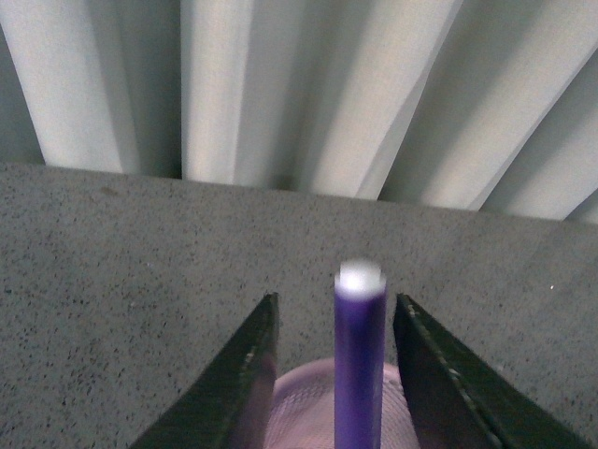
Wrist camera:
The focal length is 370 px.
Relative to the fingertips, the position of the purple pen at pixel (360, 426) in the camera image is lower.
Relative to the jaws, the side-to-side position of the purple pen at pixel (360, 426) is 8 mm to the right.
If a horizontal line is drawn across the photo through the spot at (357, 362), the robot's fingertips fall above it.
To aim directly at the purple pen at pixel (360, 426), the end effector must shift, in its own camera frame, down.
